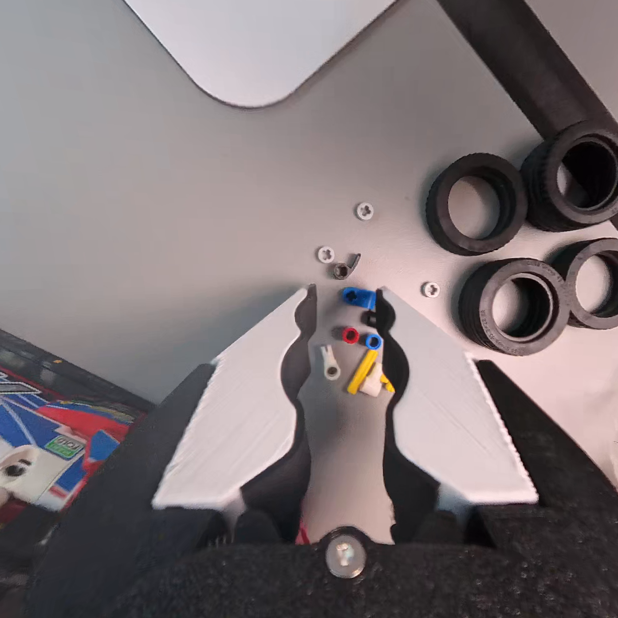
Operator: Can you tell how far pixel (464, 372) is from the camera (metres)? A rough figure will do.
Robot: Roughly 0.09 m.
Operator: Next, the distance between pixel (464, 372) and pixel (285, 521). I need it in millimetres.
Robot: Roughly 123 mm.
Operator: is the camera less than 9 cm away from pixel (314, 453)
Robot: No.
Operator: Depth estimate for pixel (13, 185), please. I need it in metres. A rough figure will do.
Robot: Roughly 0.17 m.
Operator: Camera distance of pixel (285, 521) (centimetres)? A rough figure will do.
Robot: Roughly 16 cm.
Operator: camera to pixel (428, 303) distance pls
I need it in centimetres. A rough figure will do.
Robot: Roughly 17 cm.
